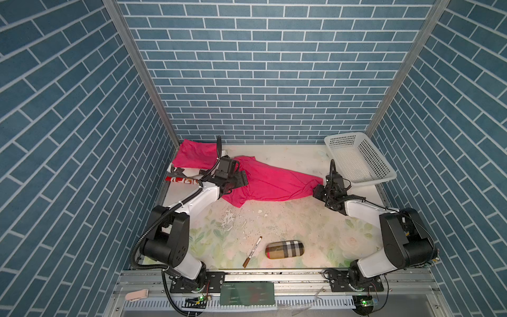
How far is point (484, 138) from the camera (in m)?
0.584
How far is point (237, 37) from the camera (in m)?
0.806
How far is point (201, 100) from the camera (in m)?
1.030
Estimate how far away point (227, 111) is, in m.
1.078
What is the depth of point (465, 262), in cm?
64.1
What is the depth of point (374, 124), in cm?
114.4
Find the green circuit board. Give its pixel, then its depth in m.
(231, 293), 0.708 m
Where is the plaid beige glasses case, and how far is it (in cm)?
(282, 249), 80.1 cm
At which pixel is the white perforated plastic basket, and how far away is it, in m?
(363, 160), 1.149 m
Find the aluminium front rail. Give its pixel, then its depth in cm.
(135, 291), 70.1 cm
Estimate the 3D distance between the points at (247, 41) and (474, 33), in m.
0.765
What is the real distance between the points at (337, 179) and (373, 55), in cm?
59.3
